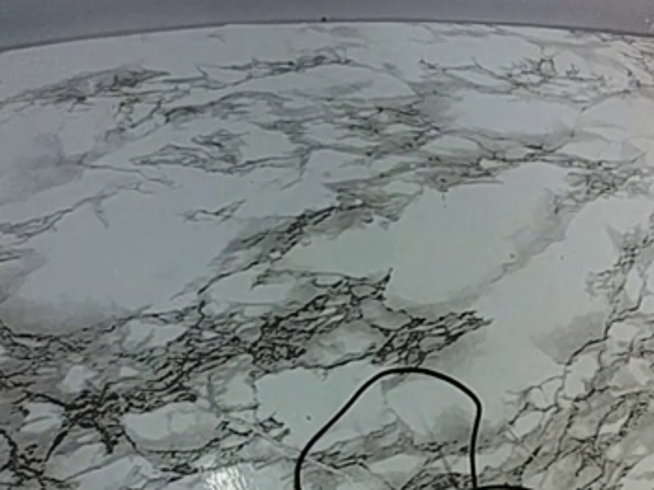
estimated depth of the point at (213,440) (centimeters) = 24.7
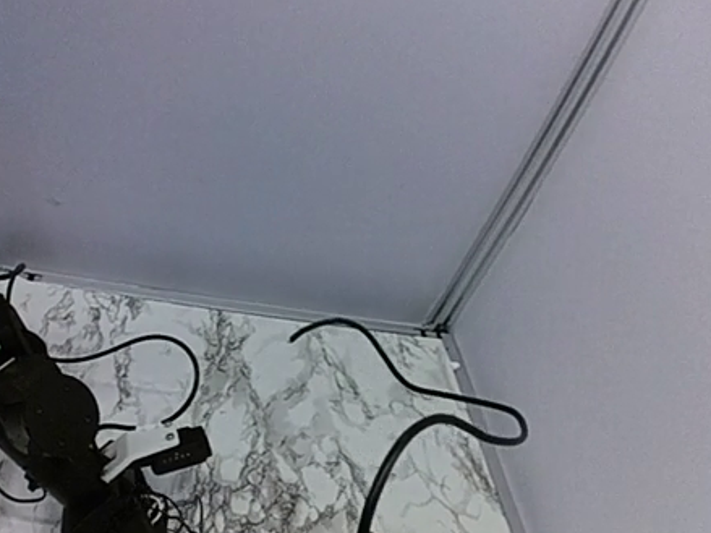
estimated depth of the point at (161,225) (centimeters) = 73.6
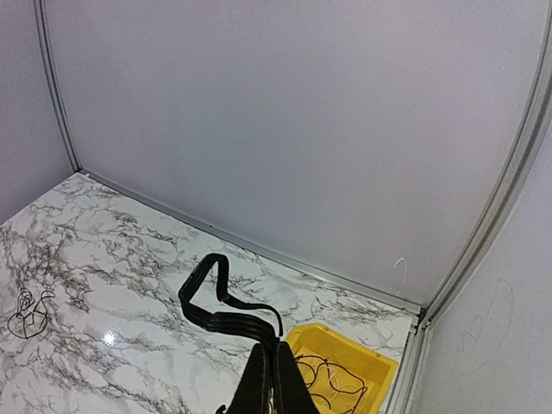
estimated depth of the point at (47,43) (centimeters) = 67.5
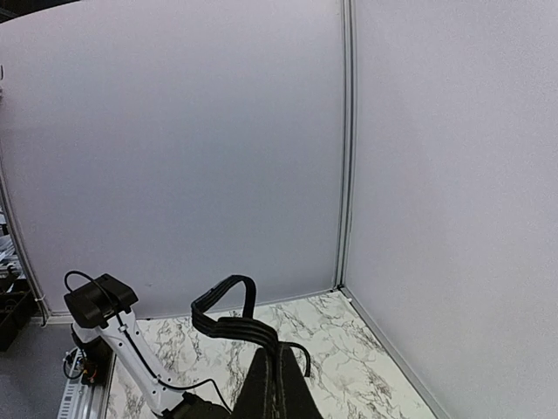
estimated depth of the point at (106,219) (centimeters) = 75.6
